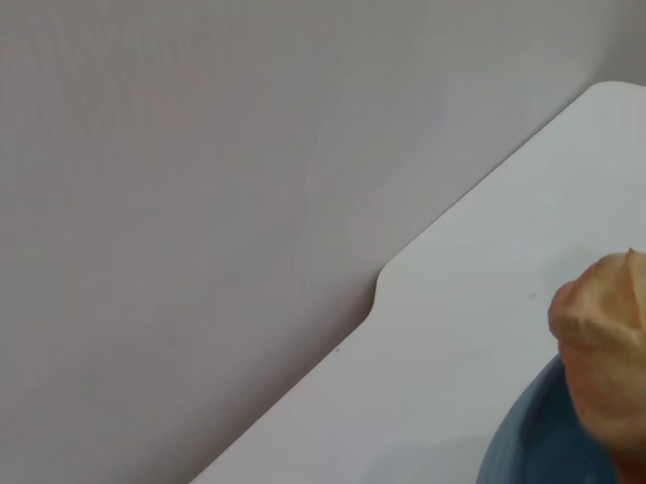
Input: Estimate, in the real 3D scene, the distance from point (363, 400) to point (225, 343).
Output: 0.091 m
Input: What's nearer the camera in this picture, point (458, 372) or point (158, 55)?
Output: Point (158, 55)
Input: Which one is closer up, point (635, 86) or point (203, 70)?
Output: Point (203, 70)
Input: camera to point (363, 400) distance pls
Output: 0.373 m
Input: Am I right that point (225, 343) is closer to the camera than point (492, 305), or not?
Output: Yes
